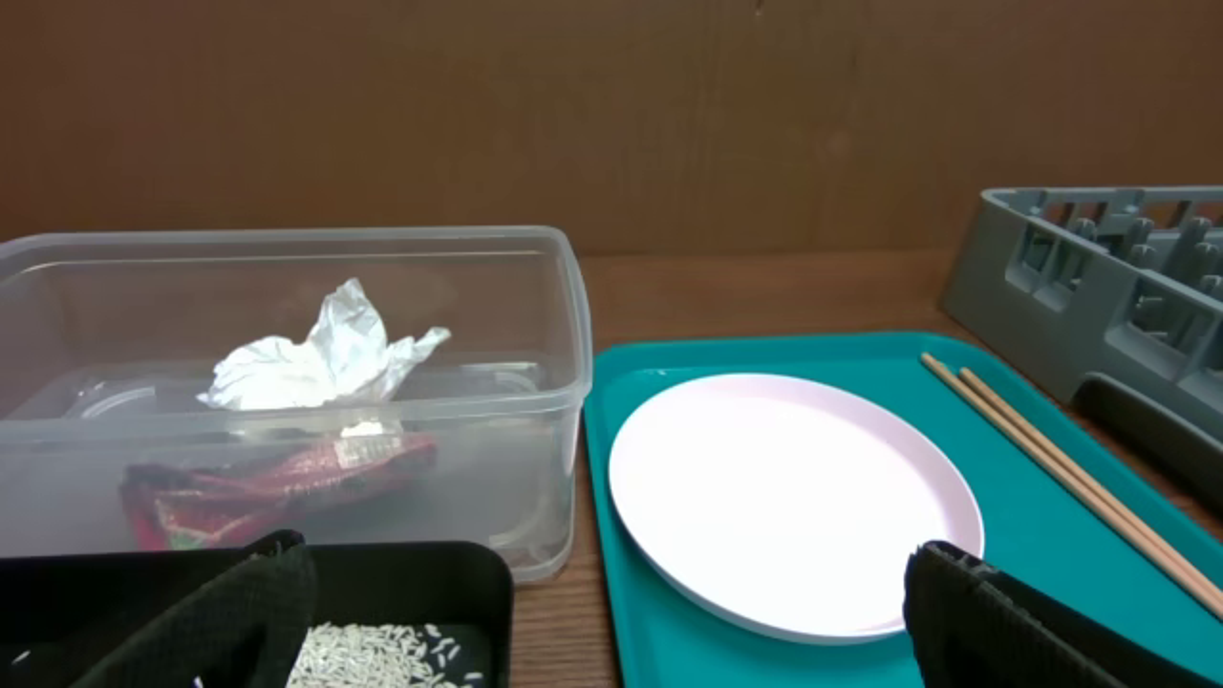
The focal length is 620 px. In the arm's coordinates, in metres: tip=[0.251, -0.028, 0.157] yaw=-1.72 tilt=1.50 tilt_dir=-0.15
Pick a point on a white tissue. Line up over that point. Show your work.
White tissue: at (341, 369)
Spot straight below the gripper: below the image
Gap right in the image ≈ -0.147 m
Gap up in the image ≈ 0.224 m
Image right, in the arm's axes = (cos(yaw), sin(yaw)) = (cos(-1.72), sin(-1.72)) = (-0.149, -0.989)
Image up, in the arm's axes = (-sin(yaw), cos(yaw)) = (0.989, -0.149)
Move = gap right × image right + gap up × image up = -0.147 × (-0.149, -0.989) + 0.224 × (0.989, -0.149) = (0.243, 0.112) m
Goal = tip + move = (0.251, -0.028) + (0.243, 0.112) = (0.494, 0.084) m
Distance to move = √(0.243² + 0.112²) = 0.268 m
Lined up already (within 0.02 m)? 0.268 ≥ 0.02, so no
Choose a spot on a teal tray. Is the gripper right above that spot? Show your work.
Teal tray: at (1051, 545)
Spot straight below the gripper: below the image
Gap right in the image ≈ 0.236 m
Gap up in the image ≈ 0.160 m
Image right, in the arm's axes = (cos(yaw), sin(yaw)) = (cos(-1.72), sin(-1.72)) = (-0.149, -0.989)
Image up, in the arm's axes = (-sin(yaw), cos(yaw)) = (0.989, -0.149)
Move = gap right × image right + gap up × image up = 0.236 × (-0.149, -0.989) + 0.160 × (0.989, -0.149) = (0.123, -0.257) m
Goal = tip + move = (0.251, -0.028) + (0.123, -0.257) = (0.374, -0.285) m
Distance to move = √(0.123² + (-0.257)²) = 0.285 m
Lined up (within 0.02 m)? 0.285 ≥ 0.02, so no
